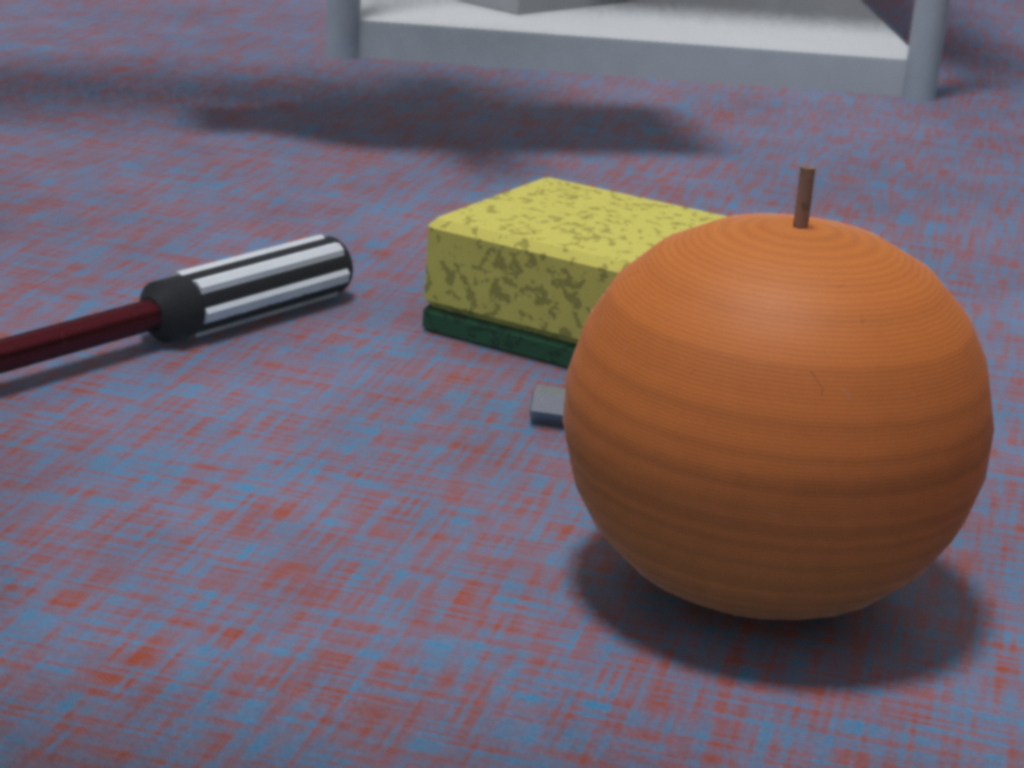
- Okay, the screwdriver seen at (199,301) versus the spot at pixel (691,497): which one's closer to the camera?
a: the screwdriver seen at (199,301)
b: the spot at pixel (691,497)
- b
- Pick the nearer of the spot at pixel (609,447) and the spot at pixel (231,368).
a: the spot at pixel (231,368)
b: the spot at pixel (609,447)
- b
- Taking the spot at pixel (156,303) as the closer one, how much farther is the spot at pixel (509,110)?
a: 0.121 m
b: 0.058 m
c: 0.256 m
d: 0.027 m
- c
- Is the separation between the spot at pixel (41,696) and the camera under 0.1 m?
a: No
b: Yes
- a
